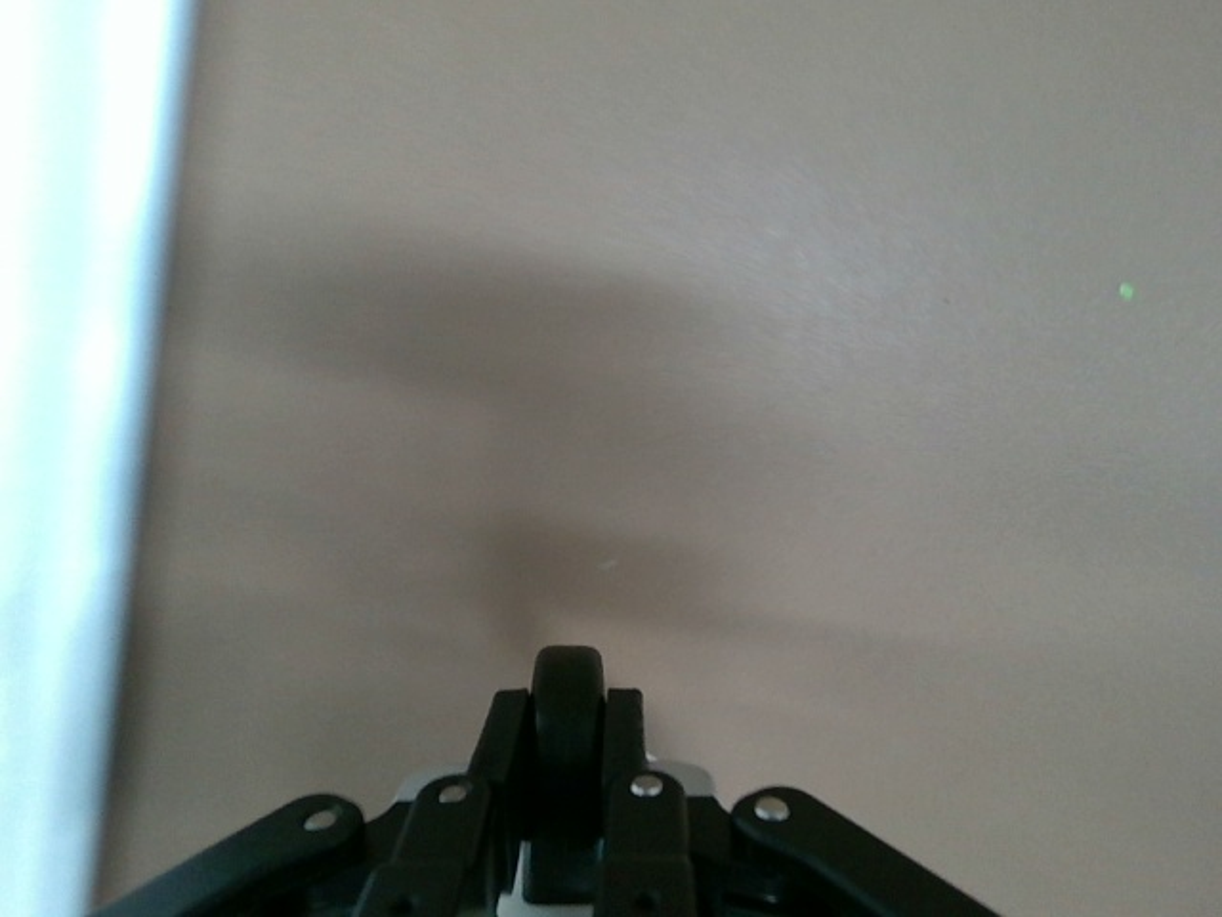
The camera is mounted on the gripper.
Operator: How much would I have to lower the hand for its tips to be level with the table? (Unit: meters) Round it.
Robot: approximately 0.08 m
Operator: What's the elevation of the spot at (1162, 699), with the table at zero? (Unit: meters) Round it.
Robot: approximately 0.00 m
